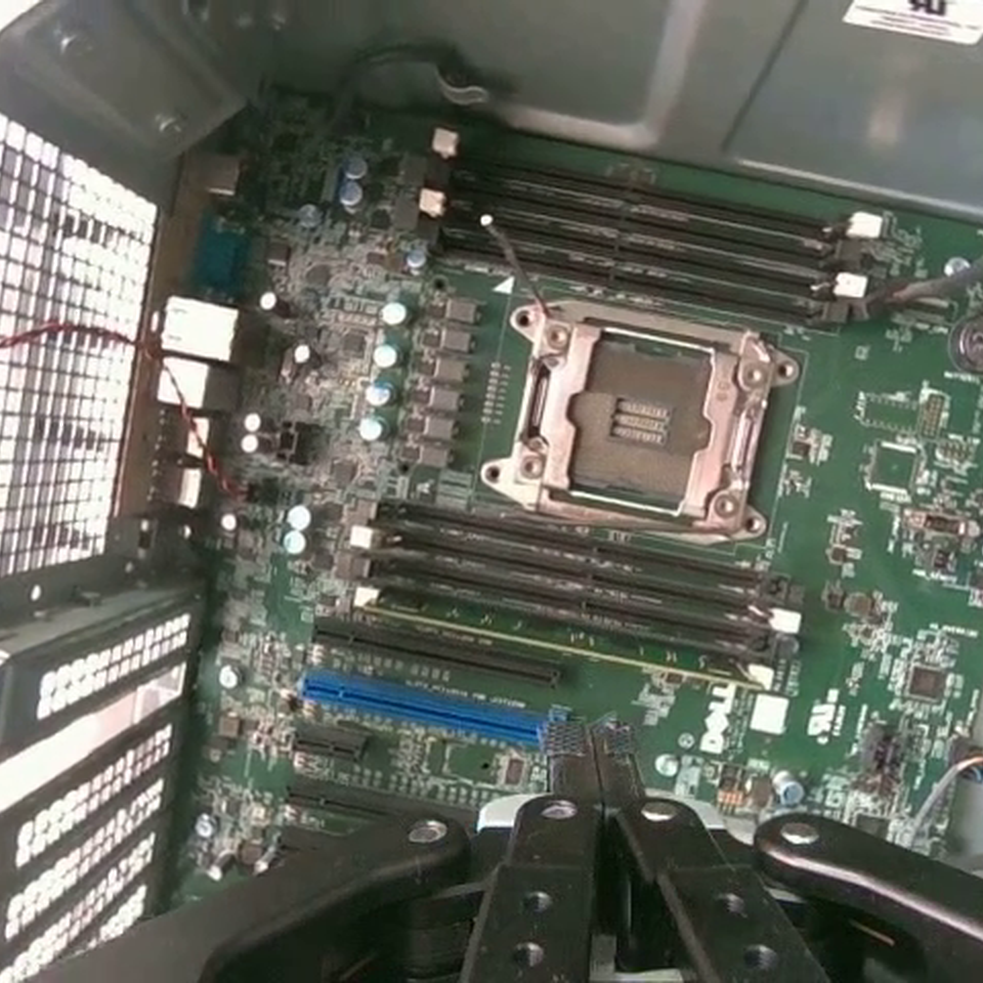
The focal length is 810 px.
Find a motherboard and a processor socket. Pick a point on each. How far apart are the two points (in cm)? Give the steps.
Motherboard: pixel (594, 445), depth ≈ 28.9 cm
Processor socket: pixel (644, 404), depth ≈ 28.8 cm
Offset across the image ≈ 2.3 cm
Depth offset = 28.9 - 28.8 = 0.1 cm
Total distance = sqrt(offset across the image^2 + depth offset^2) = sqrt(2.3^2 + 0.1^2) = 2.3 cm
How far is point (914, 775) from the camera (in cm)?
29.6
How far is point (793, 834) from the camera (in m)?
0.101
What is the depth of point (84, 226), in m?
0.220
